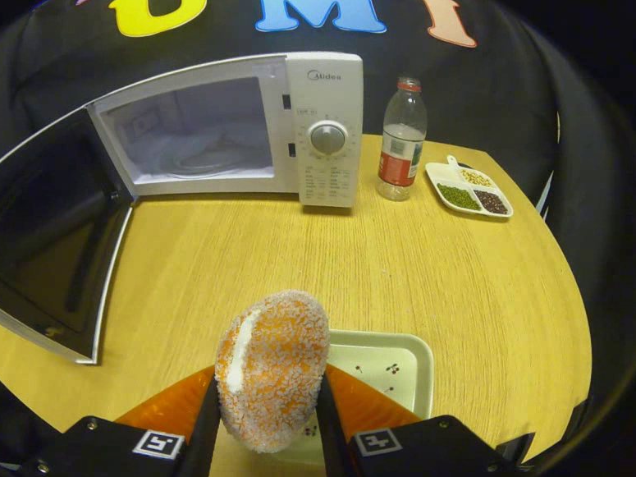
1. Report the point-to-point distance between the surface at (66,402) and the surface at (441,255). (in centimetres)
52.9
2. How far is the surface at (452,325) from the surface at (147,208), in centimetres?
50.7
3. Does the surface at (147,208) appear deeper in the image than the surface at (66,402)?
yes
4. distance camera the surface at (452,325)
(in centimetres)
25.2
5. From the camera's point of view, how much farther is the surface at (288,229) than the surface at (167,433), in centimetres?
30.3
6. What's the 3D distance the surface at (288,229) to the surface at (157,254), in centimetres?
19.1
